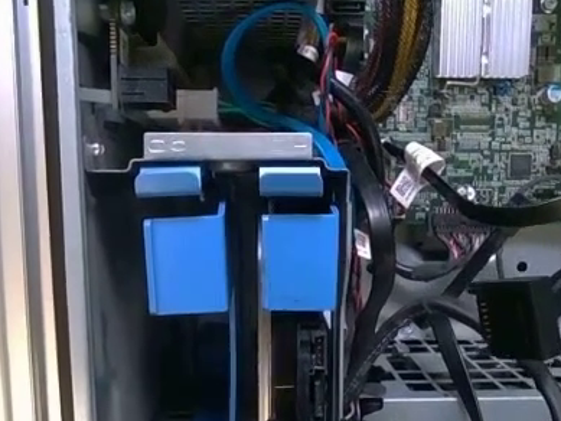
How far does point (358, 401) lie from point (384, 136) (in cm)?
13.4

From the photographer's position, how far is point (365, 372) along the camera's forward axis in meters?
0.218

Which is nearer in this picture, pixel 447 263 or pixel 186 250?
pixel 186 250

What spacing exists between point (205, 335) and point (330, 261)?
0.534ft

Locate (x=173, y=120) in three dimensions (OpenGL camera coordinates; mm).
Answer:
(-37, 30, -198)

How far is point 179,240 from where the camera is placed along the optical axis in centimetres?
15.1

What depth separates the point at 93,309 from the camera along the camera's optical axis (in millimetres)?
149

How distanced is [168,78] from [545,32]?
20.8 centimetres

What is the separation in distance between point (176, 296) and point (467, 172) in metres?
0.190

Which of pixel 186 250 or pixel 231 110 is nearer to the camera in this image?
pixel 186 250

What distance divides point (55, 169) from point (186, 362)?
0.590 ft

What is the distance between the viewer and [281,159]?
0.152 meters

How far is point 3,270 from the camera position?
11.97 inches

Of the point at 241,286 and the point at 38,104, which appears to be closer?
the point at 241,286

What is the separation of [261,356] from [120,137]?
7.4cm

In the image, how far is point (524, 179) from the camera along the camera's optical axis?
11.49 inches

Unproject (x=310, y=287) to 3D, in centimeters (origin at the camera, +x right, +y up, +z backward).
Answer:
(0.8, -2.1, -15.3)

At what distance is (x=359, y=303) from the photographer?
20.6 centimetres

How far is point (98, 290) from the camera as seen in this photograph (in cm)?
15.4

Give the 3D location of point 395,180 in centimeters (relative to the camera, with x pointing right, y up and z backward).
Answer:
(4.3, 1.1, -21.6)

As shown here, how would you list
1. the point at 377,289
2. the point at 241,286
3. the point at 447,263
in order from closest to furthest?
the point at 241,286 < the point at 377,289 < the point at 447,263

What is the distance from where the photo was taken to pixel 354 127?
21.4cm

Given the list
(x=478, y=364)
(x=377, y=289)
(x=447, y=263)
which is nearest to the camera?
(x=377, y=289)
